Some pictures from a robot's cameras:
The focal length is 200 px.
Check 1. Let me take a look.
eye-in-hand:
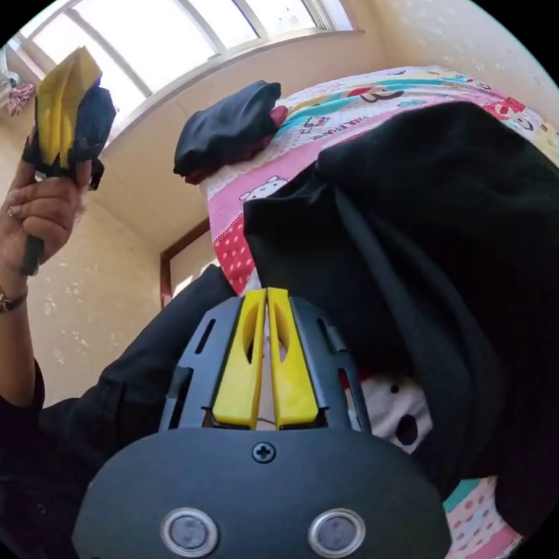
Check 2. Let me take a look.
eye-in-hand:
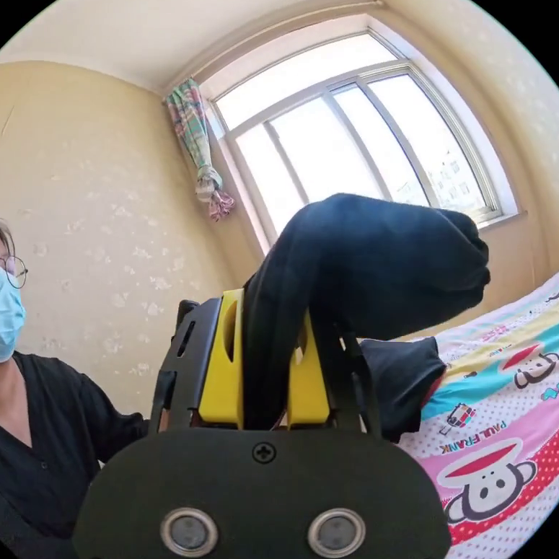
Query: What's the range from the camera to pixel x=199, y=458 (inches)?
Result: Close to 1.4 in.
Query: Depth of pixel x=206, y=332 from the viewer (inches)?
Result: Approximately 3.3 in.
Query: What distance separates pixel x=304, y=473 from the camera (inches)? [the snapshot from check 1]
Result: Looks like 1.4 in.
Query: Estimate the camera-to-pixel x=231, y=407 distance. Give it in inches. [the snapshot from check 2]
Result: Around 2.2 in.
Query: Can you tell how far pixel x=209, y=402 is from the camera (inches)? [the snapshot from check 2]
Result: 2.3 in, roughly.
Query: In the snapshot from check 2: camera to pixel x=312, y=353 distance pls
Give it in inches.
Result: Somewhere near 3.1 in.
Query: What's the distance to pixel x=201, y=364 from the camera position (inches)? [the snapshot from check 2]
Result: Looks like 2.7 in.
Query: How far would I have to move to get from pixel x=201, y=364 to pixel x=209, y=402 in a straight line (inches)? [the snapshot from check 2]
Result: The distance is about 0.6 in.
